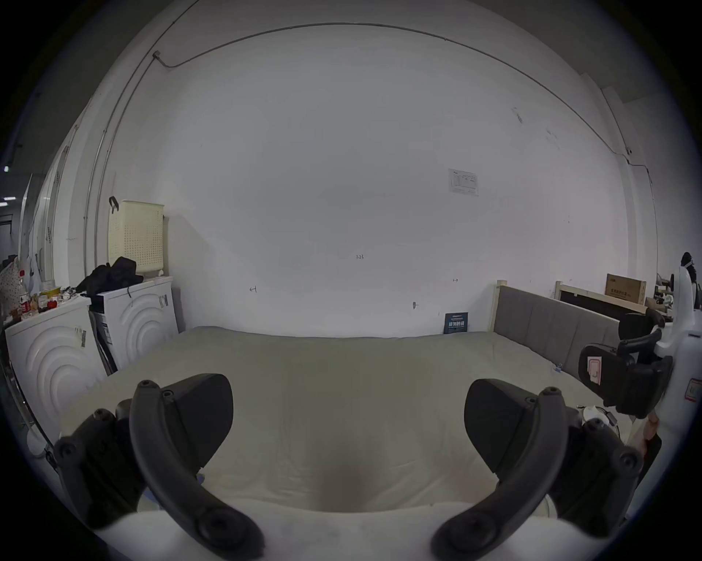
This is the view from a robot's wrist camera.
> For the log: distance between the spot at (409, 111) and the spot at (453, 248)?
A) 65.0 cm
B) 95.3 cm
B
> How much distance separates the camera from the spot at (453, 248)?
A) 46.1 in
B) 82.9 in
A
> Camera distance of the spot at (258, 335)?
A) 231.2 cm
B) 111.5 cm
B
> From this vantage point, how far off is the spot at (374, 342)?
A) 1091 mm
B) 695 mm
A
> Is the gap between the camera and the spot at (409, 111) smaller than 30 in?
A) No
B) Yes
A
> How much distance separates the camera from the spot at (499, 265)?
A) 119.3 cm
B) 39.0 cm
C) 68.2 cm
A
